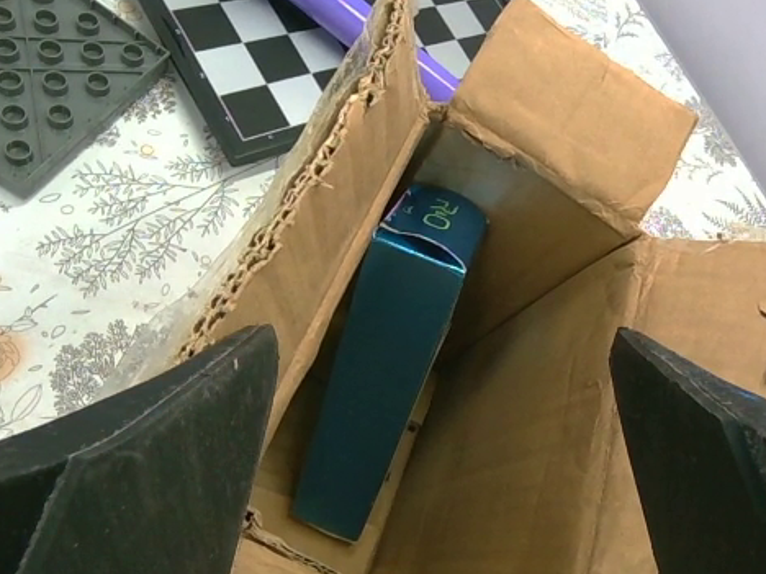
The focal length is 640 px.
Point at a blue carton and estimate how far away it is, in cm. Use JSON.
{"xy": [421, 252], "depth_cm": 24.6}
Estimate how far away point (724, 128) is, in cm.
73.8
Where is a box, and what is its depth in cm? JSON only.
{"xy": [508, 538], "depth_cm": 24.1}
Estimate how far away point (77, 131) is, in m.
0.373
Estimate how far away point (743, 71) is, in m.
0.708
